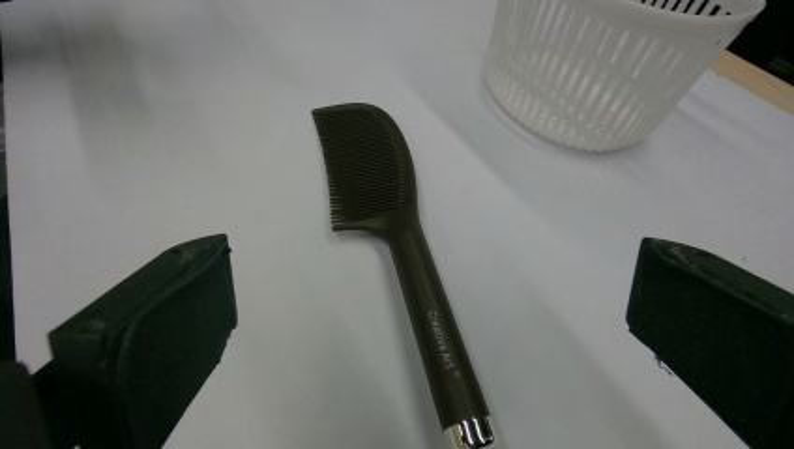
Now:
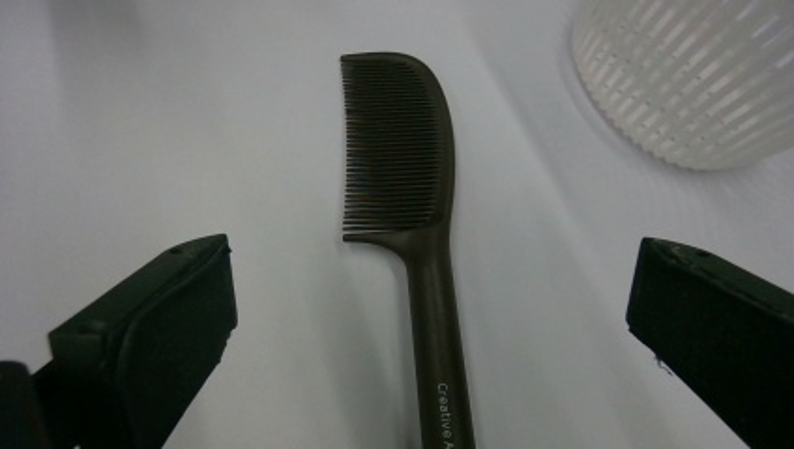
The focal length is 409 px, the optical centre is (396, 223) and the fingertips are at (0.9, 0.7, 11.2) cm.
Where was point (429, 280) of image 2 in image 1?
[407, 242]
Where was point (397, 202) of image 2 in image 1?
[372, 197]
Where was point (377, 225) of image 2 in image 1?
[358, 215]
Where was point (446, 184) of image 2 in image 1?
[409, 180]
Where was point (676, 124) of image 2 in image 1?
[580, 125]
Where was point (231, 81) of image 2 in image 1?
[224, 134]
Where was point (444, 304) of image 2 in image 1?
[423, 262]
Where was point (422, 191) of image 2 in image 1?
[391, 188]
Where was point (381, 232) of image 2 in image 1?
[362, 219]
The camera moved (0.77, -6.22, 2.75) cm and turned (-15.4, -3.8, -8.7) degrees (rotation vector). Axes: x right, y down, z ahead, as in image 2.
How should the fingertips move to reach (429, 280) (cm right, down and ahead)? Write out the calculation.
Match in image 1: (407, 242)
Lens distortion: small
With the camera's turn undone = (407, 242) rotated by (15.4, 3.8, 8.7) degrees = (440, 134)
Parallax in y = 134 − 280 = -146 px
Pixels from centre = 134 − 223 = -89 px
Depth = (focal length × move down − pixels from centre × move ahead) ÷ parallax = (409 × (-6.22) − (-89) × 2.75) ÷ (-146) = (-2543.98 − (-244.75)) ÷ (-146) = -2299.23 ÷ (-146) = 15.7 cm
Right of the camera = (x − centre x) × depth ÷ focal length = (429 − 396) × 15.7 ÷ 409 = 1.3 cm
Down from the camera = (y − centre y) × depth ÷ focal length = (280 − 223) × 15.7 ÷ 409 = 2.2 cm
Offset = (right, down, depth) − fingertips = (1.3, 2.2, 15.7) − (0.9, 0.7, 11.2) = (0.4, 1.5, 4.5) cm
Between the fingers? no
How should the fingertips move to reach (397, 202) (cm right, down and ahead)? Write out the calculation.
Match in image 1: (372, 197)
Lens distortion: small
With the camera's turn undone = (372, 197) rotated by (15.4, 3.8, 8.7) degrees = (412, 81)
Parallax in y = 81 − 202 = -121 px
Pixels from centre = 81 − 223 = -142 px
Depth = (focal length × move down − pixels from centre × move ahead) ÷ parallax = (409 × (-6.22) − (-142) × 2.75) ÷ (-121) = (-2543.98 − (-390.5)) ÷ (-121) = -2153.48 ÷ (-121) = 17.8 cm
Right of the camera = (x − centre x) × depth ÷ focal length = (397 − 396) × 17.8 ÷ 409 = 0.0 cm
Down from the camera = (y − centre y) × depth ÷ focal length = (202 − 223) × 17.8 ÷ 409 = -0.9 cm
Offset = (right, down, depth) − fingertips = (0.0, -0.9, 17.8) − (0.9, 0.7, 11.2) = (-0.9, -1.6, 6.6) cm
Between the fingers? no
